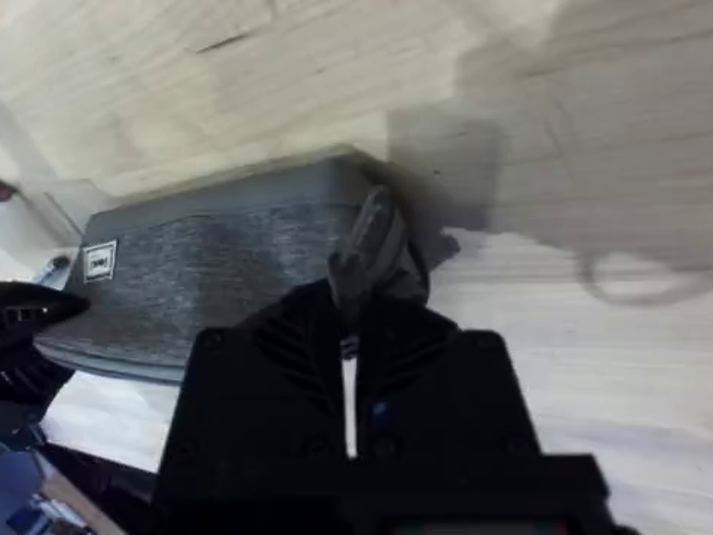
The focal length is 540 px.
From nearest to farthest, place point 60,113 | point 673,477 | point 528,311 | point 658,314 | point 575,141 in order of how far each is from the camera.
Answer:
point 575,141
point 658,314
point 528,311
point 673,477
point 60,113

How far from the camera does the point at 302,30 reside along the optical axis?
0.204 m

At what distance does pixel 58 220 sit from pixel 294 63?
0.847ft

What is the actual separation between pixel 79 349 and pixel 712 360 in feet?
0.925

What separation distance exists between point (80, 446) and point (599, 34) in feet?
2.803

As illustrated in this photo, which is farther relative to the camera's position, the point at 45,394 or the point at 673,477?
the point at 45,394

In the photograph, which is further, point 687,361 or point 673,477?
point 673,477

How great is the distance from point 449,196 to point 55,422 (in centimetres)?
75.5

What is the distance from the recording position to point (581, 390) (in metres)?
0.268

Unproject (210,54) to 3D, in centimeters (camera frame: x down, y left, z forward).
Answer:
(-9.2, 6.3, 23.1)

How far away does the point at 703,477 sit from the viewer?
272 mm

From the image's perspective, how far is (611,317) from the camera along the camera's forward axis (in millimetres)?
232

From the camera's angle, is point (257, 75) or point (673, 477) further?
point (673, 477)

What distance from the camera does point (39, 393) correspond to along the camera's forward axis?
31.1 cm

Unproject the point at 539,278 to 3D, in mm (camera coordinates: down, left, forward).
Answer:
(5, -78, 234)

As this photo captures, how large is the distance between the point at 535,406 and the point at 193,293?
18.6cm

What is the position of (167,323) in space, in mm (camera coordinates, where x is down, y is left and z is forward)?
(25, 83, 238)

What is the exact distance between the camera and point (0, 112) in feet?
1.072

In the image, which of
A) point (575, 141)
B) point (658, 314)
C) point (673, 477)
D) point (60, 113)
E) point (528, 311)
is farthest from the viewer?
point (60, 113)

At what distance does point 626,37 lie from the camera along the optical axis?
0.530 feet

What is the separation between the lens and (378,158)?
22.8cm

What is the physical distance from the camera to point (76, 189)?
1.137 feet

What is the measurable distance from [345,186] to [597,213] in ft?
0.317
